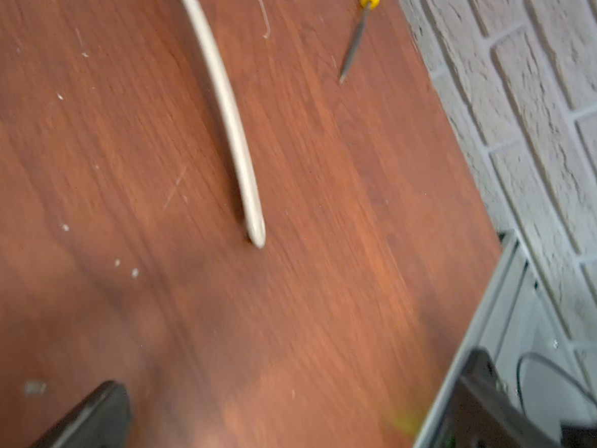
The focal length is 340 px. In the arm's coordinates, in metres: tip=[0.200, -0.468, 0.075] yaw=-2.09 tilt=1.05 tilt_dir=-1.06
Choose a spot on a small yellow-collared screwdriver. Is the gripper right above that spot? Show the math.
Small yellow-collared screwdriver: at (362, 25)
Going straight down, the gripper lands at: (190, 372)
Error right in the image ≈ 0.129 m
Error up in the image ≈ 0.252 m
Image right, in the arm's axes = (cos(yaw), sin(yaw)) = (cos(-2.09), sin(-2.09)) = (-0.496, -0.868)
Image up, in the arm's axes = (-sin(yaw), cos(yaw)) = (0.868, -0.496)
Move = error right × image right + error up × image up = 0.129 × (-0.496, -0.868) + 0.252 × (0.868, -0.496) = (0.155, -0.237) m
Goal = tip + move = (0.200, -0.468) + (0.155, -0.237) = (0.355, -0.705) m
Distance to move = √(0.155² + (-0.237)²) = 0.283 m
Lined up (within 0.02 m)? 0.283 ≥ 0.02, so no
